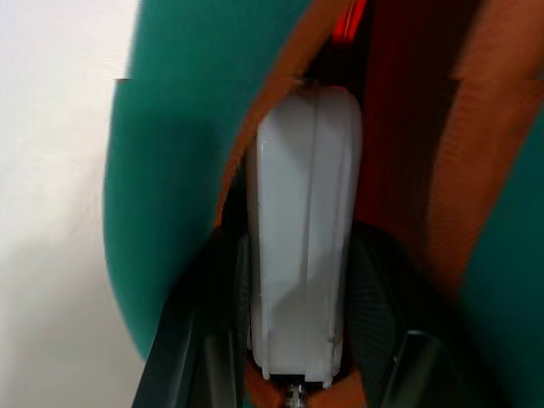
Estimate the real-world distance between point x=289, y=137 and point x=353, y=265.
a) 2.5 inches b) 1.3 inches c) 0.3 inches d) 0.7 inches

b)

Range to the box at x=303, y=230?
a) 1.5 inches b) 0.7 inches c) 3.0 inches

c)

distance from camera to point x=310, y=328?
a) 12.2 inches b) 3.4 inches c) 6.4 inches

b)

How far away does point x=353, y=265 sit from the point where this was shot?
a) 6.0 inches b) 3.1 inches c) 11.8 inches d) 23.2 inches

b)

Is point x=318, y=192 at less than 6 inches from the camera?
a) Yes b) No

a)

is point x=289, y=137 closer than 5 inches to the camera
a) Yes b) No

a)

